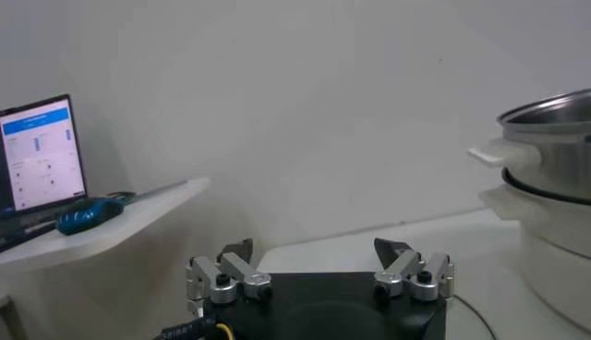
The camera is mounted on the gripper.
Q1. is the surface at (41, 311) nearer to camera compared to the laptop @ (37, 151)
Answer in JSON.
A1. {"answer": false}

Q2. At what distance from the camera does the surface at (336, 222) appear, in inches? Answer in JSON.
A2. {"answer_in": 27.5}

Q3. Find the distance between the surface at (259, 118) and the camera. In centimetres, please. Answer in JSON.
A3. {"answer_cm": 68.5}

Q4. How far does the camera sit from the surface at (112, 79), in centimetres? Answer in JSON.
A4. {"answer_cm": 73.1}

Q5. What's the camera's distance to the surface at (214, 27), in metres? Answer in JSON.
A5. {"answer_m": 0.663}

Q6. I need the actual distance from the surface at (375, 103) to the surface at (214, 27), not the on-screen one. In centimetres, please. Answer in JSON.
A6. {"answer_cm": 38.9}

